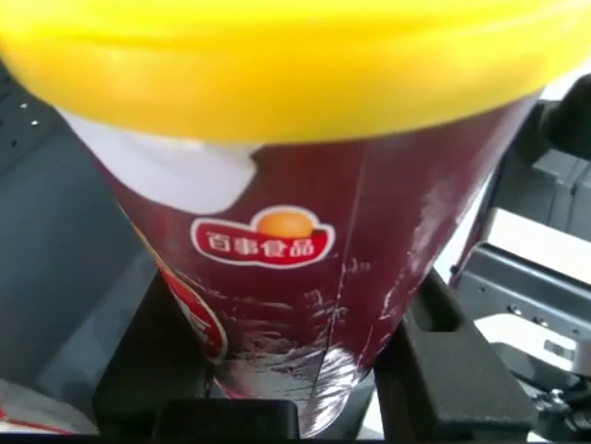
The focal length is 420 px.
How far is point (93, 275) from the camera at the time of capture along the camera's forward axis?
0.28m

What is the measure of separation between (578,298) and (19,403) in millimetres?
448

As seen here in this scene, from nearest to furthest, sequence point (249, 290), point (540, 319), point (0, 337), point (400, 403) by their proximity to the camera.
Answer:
1. point (249, 290)
2. point (400, 403)
3. point (0, 337)
4. point (540, 319)

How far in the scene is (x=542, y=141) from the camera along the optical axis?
19.70 inches

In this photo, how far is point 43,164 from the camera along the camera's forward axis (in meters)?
0.33

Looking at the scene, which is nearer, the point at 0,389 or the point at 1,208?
the point at 0,389

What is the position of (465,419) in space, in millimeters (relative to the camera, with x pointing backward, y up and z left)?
(-66, -30, -26)

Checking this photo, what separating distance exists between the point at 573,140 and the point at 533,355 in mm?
243

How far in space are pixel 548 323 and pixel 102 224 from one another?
409mm

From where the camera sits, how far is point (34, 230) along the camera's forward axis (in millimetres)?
293

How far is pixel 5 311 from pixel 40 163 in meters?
0.13

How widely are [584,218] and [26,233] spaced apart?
0.52 metres

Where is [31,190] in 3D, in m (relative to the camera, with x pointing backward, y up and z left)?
(-0.313, 0.026, 0.212)

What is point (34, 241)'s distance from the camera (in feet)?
0.95

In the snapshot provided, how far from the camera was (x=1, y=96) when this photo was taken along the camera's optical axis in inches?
11.44

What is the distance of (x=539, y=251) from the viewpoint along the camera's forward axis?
0.42 m

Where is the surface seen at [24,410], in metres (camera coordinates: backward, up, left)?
(-0.140, -0.069, 0.098)

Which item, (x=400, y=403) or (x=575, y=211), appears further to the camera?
(x=575, y=211)

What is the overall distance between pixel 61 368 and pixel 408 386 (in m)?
0.24

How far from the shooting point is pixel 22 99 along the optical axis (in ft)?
1.01

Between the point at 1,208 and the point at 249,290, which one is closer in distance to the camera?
the point at 249,290

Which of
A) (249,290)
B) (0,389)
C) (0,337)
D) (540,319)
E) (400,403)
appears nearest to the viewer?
(249,290)

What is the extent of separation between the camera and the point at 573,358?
1.255 ft
